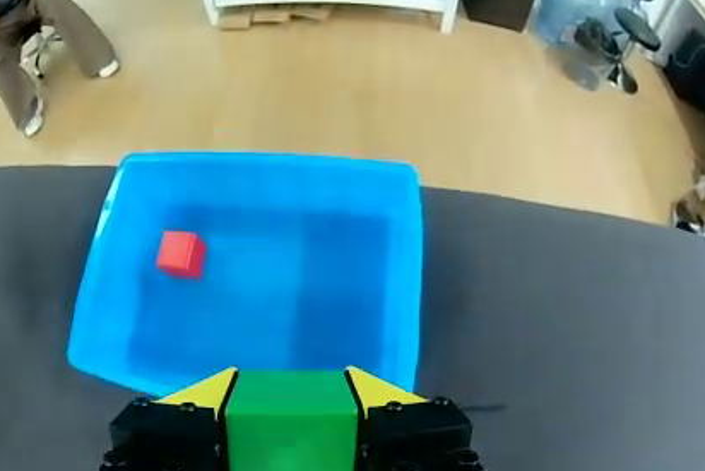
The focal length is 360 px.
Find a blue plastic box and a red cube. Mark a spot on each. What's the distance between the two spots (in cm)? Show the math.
Blue plastic box: pixel (310, 285), depth ≈ 28.2 cm
Red cube: pixel (180, 256), depth ≈ 26.8 cm
Gap across the image ≈ 10.2 cm
Depth gap = 28.2 - 26.8 = 1.4 cm
Total distance = √(gap across the image² + depth gap²) = √(10.2² + 1.4²) = 10.3 cm
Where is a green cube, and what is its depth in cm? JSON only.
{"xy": [291, 422], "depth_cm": 8.4}
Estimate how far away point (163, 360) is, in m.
0.269
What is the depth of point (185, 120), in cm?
131.5
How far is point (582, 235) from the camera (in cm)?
27.6
